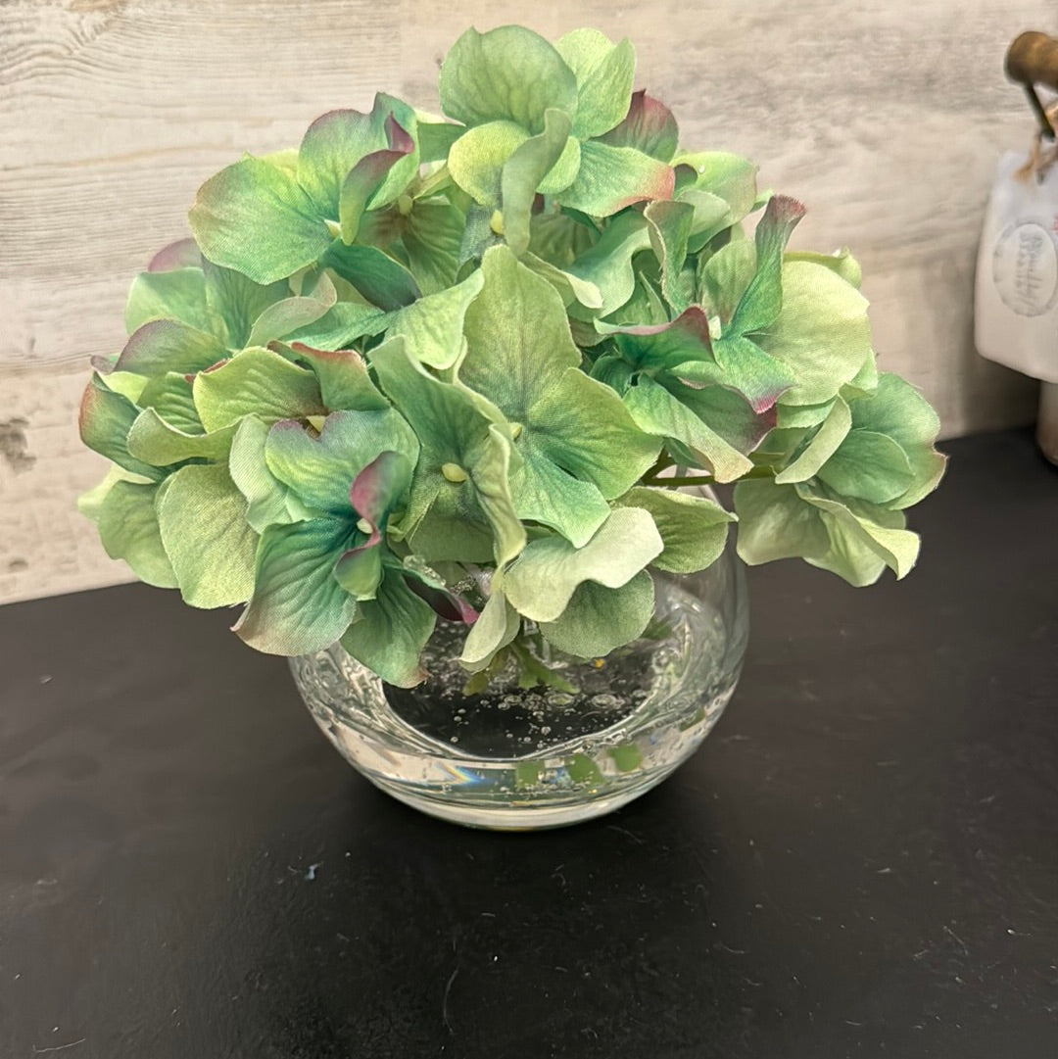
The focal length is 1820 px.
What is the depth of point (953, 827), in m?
0.489
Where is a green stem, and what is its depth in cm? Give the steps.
Position in the image: (701, 478)
Edges: (642, 482), (774, 473)
Size in pixels = √((774 - 642)² + (482 - 473)²) = 132 px
Physical size ≈ 3.0 cm
Depth = focal length · physical size / size in pixels = 1820 · 3.0 / 132 = 41.4 cm
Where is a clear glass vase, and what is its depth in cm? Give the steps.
Position in the image: (541, 723)
Edges: (348, 758), (739, 669)
Size in pixels = √((739 - 348)² + (758 - 669)²) = 401 px
Physical size ≈ 10.1 cm
Depth = focal length · physical size / size in pixels = 1820 · 10.1 / 401 = 45.8 cm
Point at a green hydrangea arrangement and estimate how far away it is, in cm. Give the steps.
Position in the image: (494, 376)
Edges: (80, 414), (869, 344)
Size in pixels = √((869 - 80)² + (414 - 344)²) = 792 px
Physical size ≈ 16.5 cm
Depth = focal length · physical size / size in pixels = 1820 · 16.5 / 792 = 37.9 cm
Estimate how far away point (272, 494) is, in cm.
36.3
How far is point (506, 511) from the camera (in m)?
0.355
